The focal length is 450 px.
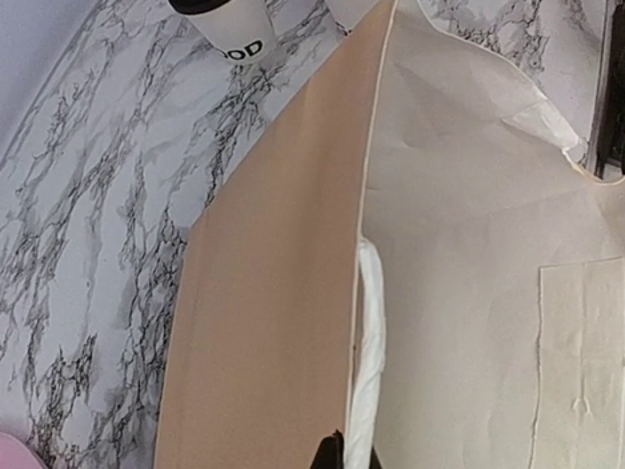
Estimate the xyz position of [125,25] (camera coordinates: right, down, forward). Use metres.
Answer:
(-0.270, -0.293, 0.558)

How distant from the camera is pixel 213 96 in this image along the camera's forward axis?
0.46m

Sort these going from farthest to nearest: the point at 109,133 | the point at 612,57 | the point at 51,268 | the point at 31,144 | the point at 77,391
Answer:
the point at 31,144 → the point at 109,133 → the point at 51,268 → the point at 77,391 → the point at 612,57

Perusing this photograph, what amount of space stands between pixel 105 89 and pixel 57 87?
11.5 centimetres

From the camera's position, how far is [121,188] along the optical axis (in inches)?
18.24

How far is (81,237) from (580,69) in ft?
1.79

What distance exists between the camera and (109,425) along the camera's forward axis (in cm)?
38.7

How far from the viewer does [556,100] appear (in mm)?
354

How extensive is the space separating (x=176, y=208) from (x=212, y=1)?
200mm

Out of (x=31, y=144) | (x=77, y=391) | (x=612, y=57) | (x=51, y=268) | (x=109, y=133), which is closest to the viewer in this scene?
(x=612, y=57)

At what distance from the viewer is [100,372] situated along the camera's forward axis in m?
0.41

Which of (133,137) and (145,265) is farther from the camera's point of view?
(133,137)

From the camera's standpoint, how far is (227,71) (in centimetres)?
46.9

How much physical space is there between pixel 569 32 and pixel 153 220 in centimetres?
46.3

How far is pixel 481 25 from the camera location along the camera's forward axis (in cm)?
39.8

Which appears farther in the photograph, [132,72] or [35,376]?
[132,72]

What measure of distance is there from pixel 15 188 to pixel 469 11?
0.61 meters

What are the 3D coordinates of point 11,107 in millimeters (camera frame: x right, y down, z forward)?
(-466, -190, 569)

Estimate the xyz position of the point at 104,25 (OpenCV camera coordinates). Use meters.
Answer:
(-0.315, -0.307, 0.576)

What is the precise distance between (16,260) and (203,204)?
11.19 inches

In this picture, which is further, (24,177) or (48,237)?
(24,177)

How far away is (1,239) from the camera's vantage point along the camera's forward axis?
51.0cm

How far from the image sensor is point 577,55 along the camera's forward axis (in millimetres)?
360
